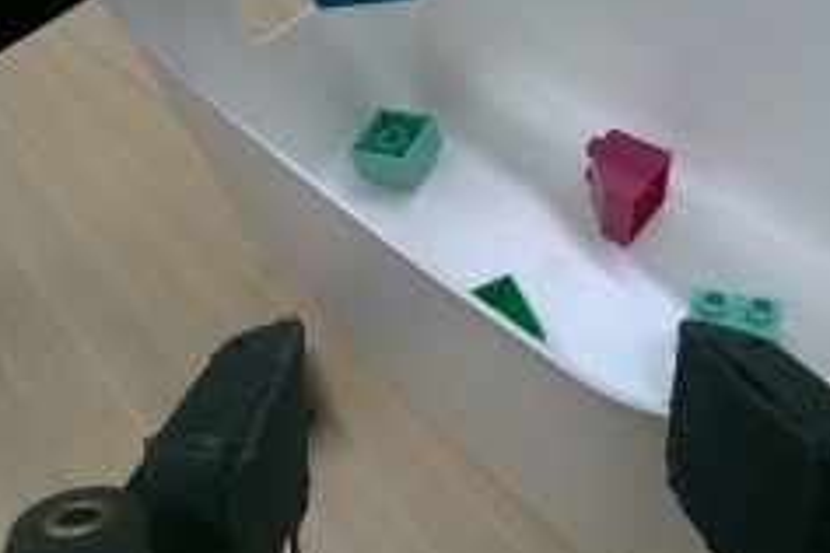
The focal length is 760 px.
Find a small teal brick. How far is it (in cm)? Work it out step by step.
Location: (393, 148)
Edges: (357, 141), (436, 156)
Apparent size = √((436 - 357)² + (156 - 141)²) = 80 px
Real size ≈ 3.9 cm
Distance from the camera = focal length · real size / apparent size = 760 · 3.9 / 80 = 37.0 cm
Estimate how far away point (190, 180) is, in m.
0.403
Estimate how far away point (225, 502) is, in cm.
7.1
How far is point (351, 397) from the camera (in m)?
0.319
